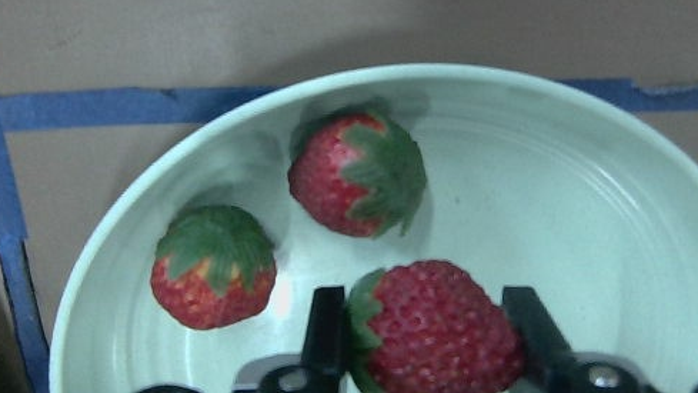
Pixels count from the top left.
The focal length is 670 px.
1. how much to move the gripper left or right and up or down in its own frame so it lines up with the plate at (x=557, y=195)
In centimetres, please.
It's 3.6 cm right and 2.5 cm up.
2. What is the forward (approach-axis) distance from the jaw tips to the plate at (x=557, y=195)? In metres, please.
0.027 m ahead.
